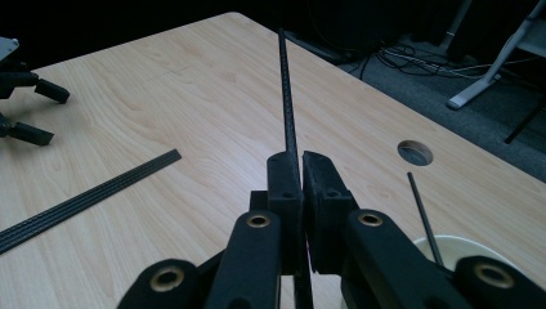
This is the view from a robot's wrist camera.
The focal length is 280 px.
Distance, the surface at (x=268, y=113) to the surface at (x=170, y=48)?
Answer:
11.0in
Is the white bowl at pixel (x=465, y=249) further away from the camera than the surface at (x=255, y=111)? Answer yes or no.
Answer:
no
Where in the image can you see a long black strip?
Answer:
(x=90, y=198)
